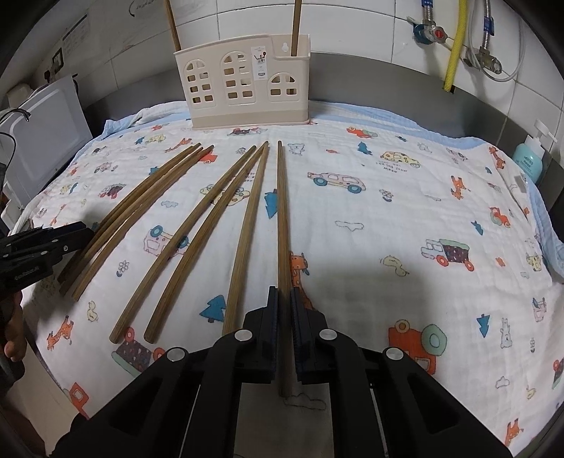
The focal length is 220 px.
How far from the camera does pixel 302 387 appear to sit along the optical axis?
9.4 centimetres

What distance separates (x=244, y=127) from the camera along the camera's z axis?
289 millimetres

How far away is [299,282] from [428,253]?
4.17 inches

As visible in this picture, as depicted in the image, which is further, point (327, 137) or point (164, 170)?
point (327, 137)

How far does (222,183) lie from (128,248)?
10.8 centimetres

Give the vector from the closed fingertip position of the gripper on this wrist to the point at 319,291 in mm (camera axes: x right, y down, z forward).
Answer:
(22, -5, 1)

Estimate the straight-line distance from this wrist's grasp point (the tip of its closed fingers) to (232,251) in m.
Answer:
0.051

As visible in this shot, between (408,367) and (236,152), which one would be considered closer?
(408,367)

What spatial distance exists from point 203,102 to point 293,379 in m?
0.354

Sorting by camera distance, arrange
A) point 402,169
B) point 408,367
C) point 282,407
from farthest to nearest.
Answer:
point 402,169 > point 282,407 > point 408,367

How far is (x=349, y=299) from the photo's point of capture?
0.125 metres

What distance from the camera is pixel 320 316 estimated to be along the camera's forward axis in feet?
0.310

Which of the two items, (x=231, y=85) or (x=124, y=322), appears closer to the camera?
(x=124, y=322)

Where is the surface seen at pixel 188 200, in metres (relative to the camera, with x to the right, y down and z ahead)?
(-0.088, -0.037, 0.189)

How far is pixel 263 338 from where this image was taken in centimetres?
8.0

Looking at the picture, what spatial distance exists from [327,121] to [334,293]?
0.282 meters

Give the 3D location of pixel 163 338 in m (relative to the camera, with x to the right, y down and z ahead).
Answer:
(-0.074, 0.061, 0.111)

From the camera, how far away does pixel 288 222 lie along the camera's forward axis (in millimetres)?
166

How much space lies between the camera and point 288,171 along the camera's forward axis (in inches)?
8.25

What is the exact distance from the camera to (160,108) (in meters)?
0.361

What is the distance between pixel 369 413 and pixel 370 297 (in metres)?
0.090

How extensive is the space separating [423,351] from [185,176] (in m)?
0.264

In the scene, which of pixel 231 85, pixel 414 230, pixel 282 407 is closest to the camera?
pixel 282 407

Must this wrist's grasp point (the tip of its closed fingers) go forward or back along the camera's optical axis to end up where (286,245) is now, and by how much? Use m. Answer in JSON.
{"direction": "forward", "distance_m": 0.020}

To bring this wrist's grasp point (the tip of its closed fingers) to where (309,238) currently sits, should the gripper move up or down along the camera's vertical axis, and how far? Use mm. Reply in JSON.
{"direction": "up", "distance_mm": 37}

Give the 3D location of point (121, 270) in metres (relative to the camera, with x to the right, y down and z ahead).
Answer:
(-0.133, 0.026, 0.143)

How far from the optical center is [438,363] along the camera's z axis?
0.091 metres
